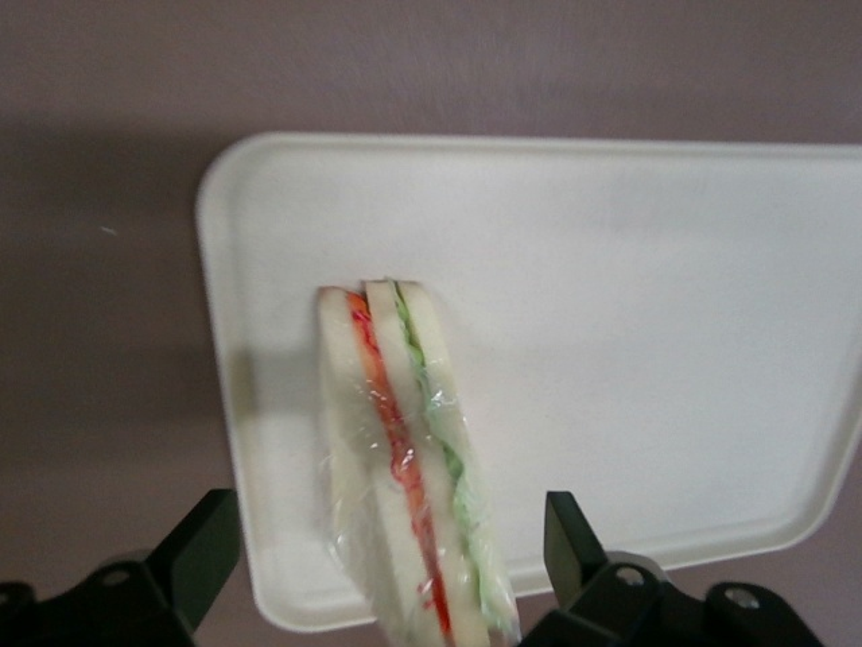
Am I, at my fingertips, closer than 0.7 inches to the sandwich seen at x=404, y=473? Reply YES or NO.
NO
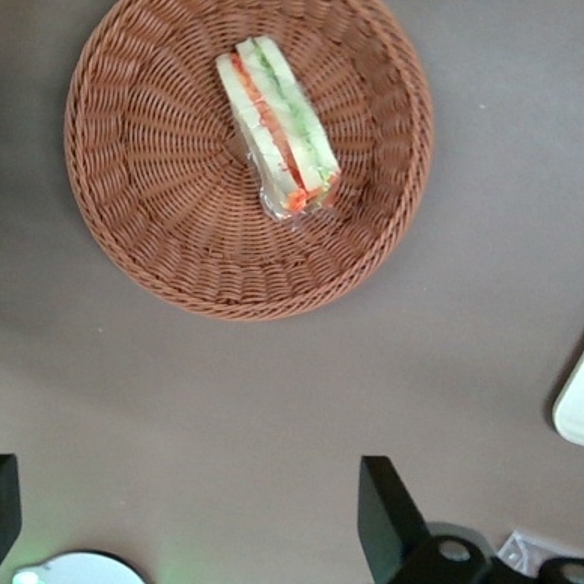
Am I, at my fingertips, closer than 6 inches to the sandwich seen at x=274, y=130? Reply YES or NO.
NO
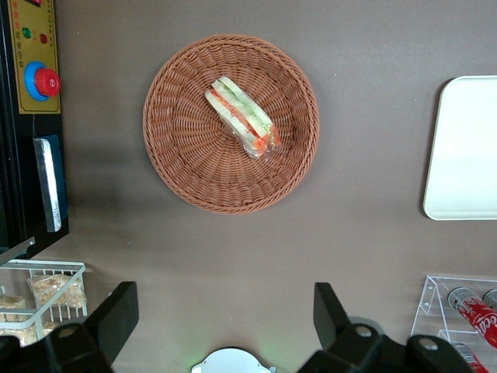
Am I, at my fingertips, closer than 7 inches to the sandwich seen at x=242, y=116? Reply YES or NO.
NO
